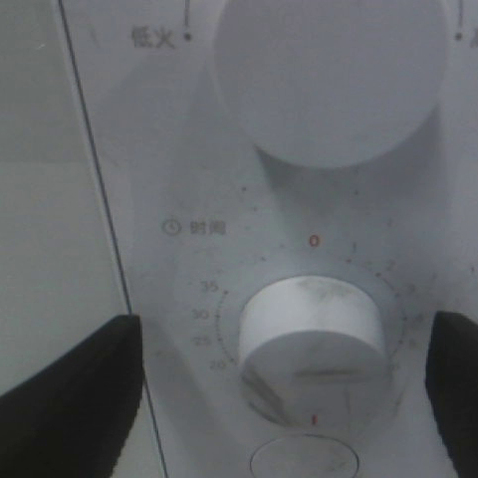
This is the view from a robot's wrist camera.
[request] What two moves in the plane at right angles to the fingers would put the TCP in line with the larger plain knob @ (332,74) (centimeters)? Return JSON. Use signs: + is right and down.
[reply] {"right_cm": 0.6, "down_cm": -6.6}
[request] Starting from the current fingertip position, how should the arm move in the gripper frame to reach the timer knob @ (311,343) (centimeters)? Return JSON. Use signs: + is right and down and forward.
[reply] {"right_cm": 0.5, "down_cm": -0.7, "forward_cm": -0.8}
